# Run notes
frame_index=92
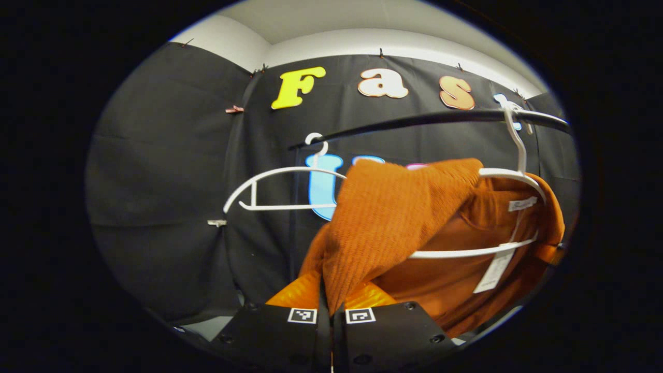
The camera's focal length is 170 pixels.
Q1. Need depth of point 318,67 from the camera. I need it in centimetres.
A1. 70.3 cm

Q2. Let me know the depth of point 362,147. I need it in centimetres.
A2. 64.4 cm

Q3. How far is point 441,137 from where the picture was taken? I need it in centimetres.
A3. 53.7 cm

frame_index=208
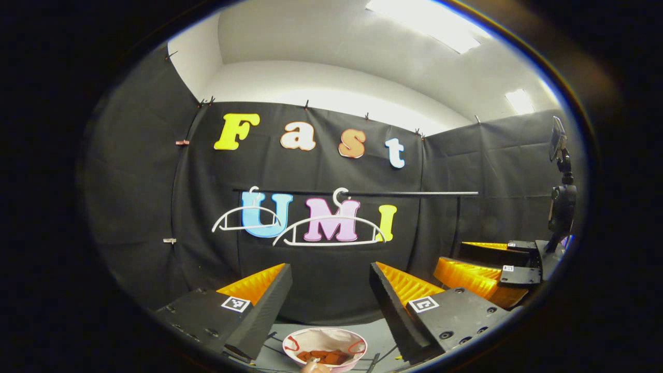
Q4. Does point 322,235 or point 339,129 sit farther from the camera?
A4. point 339,129

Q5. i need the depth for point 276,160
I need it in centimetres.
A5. 98.1 cm

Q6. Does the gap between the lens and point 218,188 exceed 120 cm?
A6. no

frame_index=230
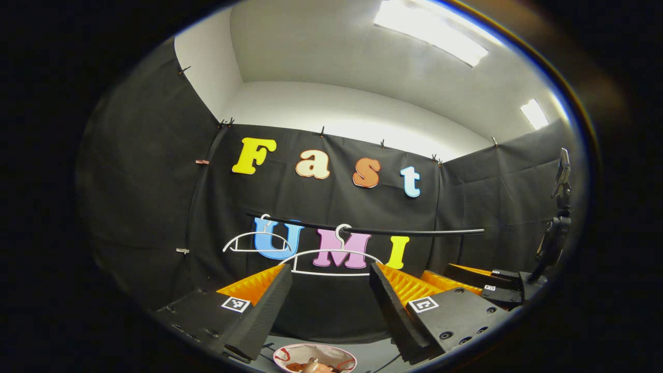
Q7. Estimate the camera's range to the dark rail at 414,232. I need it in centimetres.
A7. 39.4 cm

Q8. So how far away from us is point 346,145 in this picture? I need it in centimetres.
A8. 122.1 cm

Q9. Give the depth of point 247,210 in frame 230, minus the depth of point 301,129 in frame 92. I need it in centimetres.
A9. 25.0 cm

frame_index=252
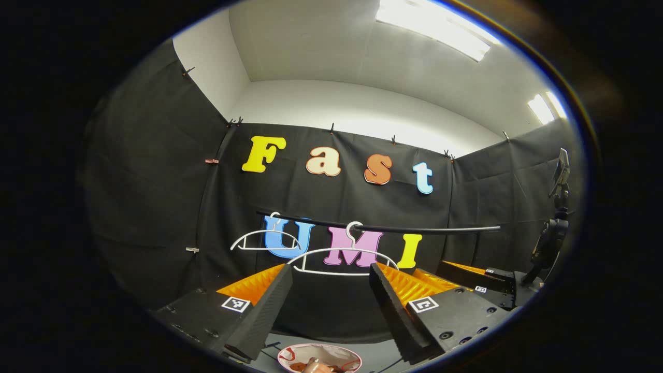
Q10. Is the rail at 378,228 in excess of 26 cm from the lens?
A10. yes

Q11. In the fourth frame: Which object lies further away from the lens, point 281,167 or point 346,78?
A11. point 346,78

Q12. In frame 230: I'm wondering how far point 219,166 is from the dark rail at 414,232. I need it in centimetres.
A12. 125.5 cm

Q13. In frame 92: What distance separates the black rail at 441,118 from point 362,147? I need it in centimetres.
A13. 50.8 cm

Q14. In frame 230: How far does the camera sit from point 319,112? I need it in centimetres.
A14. 178.5 cm

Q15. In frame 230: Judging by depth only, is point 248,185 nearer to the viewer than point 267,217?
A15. no

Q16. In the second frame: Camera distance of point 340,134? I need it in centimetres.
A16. 111.5 cm

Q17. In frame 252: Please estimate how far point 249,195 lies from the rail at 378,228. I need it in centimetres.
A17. 88.3 cm

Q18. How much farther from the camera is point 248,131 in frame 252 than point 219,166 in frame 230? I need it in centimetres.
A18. 15.8 cm

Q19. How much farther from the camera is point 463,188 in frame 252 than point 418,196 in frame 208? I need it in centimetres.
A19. 41.9 cm

